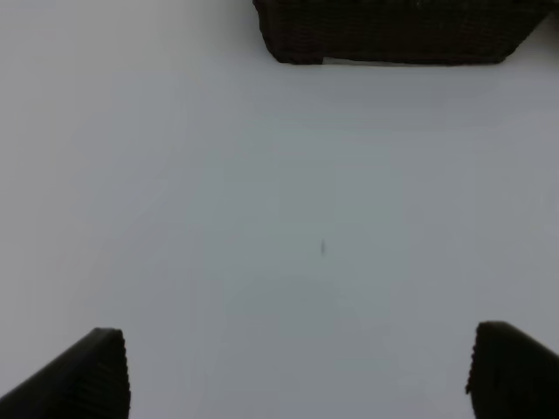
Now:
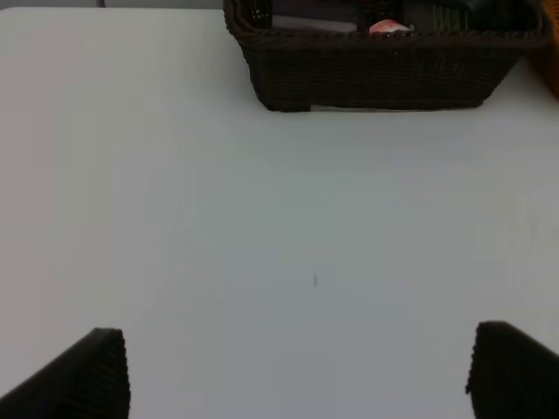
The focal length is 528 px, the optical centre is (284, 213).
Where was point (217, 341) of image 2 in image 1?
[221, 306]
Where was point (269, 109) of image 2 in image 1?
[279, 61]
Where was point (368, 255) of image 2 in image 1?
[378, 220]
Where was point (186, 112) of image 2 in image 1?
[191, 62]
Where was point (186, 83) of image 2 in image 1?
[191, 30]
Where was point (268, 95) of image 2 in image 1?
[278, 46]
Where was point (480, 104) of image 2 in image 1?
[503, 60]
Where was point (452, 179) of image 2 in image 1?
[470, 141]
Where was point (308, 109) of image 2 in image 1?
[321, 62]
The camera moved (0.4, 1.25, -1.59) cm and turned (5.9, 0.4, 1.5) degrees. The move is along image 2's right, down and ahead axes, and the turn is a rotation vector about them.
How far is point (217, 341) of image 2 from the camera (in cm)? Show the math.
In image 1: (221, 306)
Lens distortion: small
Corrected for the turn = (221, 306) rotated by (-5.9, -0.4, -1.5) degrees = (219, 365)
Disparity in y = 365 − 341 = 24 px
Pixels from centre = 365 − 213 = 152 px
Depth = (focal length × move down − pixels from centre × move ahead) / disparity = (528 × 1.25 − 152 × (-1.59)) / 24 = (660 − (-241.68)) / 24 = 901.68 / 24 = 37.6 cm
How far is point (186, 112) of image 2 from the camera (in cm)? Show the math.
In image 1: (191, 62)
Lens distortion: small
Corrected for the turn = (191, 62) rotated by (-5.9, -0.4, -1.5) degrees = (186, 122)
Disparity in y = 122 − 112 = 10 px
Pixels from centre = 122 − 213 = -91 px
Depth = (focal length × move down − pixels from centre × move ahead) / disparity = (528 × 1.25 − (-91) × (-1.59)) / 10 = (660 − 144.69) / 10 = 515.31 / 10 = 51.5 cm
